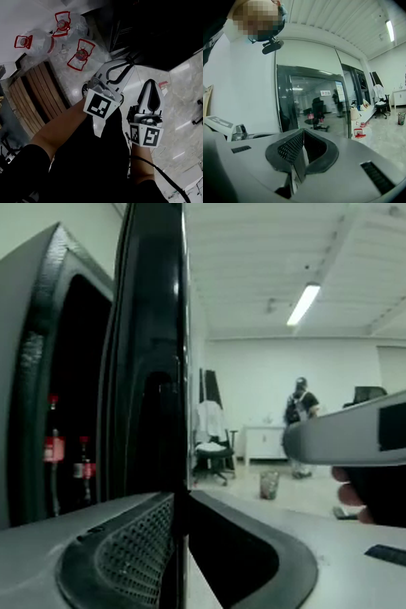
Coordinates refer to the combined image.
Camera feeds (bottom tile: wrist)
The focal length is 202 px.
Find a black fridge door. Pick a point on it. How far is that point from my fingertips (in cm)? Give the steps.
Where the fingertips would meet: at (188, 485), depth ≈ 11.0 cm
Black fridge door: at (152, 345), depth ≈ 11.1 cm
Ahead = object depth − fingertip depth = 11.1 − 11.0 = 0.1 cm
Right of the fingertips ≈ -2.0 cm
Down from the fingertips ≈ -8.0 cm
Total distance = √(ahead² + right² + down²) = √(0.1² + (-2.0)² + (-8.0)²) = 8.2 cm
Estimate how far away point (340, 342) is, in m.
3.894
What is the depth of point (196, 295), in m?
3.508
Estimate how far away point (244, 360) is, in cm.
430.6
